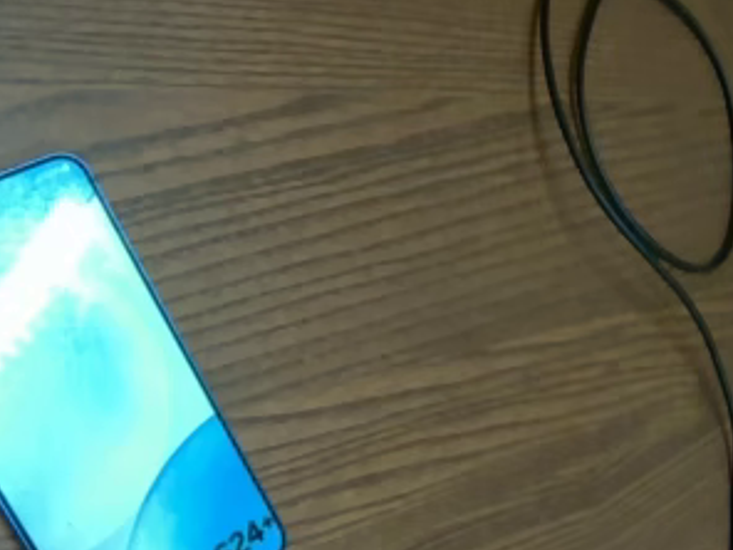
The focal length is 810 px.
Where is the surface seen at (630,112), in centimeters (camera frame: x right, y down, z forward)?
(15.6, -9.5, 48.0)

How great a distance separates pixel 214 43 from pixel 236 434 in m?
0.151

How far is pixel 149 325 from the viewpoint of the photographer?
27.4cm

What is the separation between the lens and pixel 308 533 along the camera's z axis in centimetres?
30.2

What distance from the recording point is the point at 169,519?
0.868 feet

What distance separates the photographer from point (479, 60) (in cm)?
41.0

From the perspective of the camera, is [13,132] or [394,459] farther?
[394,459]

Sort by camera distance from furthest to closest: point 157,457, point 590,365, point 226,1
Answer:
point 590,365 > point 226,1 > point 157,457

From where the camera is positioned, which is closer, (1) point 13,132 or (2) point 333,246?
(1) point 13,132

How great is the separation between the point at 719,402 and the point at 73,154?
39.2 centimetres

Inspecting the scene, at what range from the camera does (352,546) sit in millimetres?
313

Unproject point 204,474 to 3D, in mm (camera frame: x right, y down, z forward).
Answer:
(-56, 69, 274)

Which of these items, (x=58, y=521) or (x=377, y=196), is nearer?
(x=58, y=521)

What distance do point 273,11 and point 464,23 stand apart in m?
0.111

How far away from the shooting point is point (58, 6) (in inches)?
11.33

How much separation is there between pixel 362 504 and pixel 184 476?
0.266ft

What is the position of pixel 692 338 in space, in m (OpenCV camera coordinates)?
(0.195, 0.038, 0.475)

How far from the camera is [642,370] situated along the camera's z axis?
44.2cm

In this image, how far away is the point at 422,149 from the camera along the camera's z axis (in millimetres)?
376

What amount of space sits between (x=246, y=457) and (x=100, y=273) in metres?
0.084

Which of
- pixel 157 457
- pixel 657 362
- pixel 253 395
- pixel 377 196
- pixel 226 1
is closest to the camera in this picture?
pixel 157 457

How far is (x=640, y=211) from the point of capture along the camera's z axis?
0.468 meters

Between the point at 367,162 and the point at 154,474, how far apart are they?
163 millimetres
